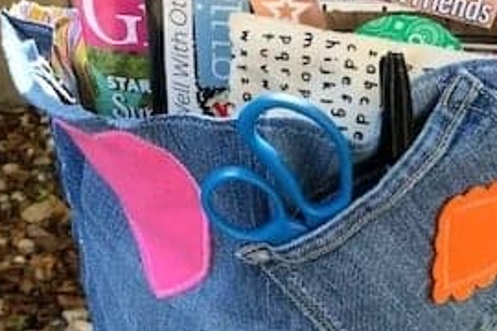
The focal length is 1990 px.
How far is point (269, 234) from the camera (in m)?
0.940
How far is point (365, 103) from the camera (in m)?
0.964
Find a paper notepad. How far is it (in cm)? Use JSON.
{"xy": [323, 68], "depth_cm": 96.4}
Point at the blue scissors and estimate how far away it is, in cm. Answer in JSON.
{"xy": [282, 177], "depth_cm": 92.3}
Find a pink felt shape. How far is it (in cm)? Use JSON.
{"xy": [153, 206], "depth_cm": 98.6}
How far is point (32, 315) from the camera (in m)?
1.776
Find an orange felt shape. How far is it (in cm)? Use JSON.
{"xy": [479, 238], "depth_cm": 96.5}
